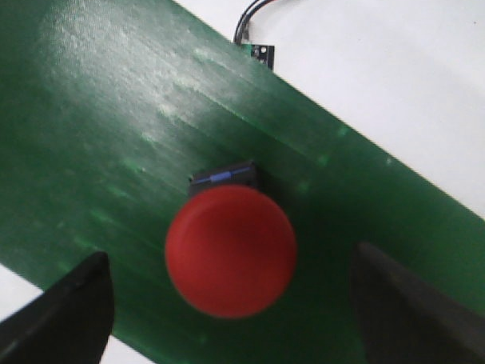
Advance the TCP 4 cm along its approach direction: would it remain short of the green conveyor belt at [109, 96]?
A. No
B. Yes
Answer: B
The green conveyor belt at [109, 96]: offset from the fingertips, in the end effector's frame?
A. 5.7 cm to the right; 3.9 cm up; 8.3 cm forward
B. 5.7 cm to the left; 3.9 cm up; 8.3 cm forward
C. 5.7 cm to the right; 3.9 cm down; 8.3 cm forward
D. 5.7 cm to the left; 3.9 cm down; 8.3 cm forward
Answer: B
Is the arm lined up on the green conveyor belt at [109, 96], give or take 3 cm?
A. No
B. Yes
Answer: A
